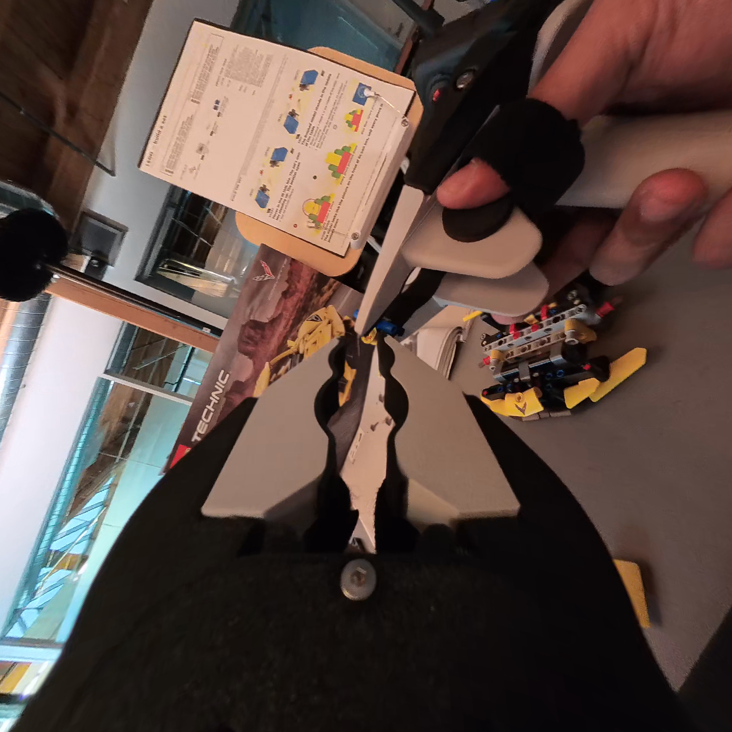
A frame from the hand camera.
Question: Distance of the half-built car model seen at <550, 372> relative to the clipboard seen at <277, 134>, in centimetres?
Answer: 58.8

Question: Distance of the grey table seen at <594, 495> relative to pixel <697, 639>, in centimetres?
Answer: 6.3

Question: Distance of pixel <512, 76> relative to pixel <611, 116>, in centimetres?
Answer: 3.8

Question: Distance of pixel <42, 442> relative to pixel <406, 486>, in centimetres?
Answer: 501.5

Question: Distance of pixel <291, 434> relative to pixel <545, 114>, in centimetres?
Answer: 12.3

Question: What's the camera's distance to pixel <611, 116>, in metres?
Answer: 0.109

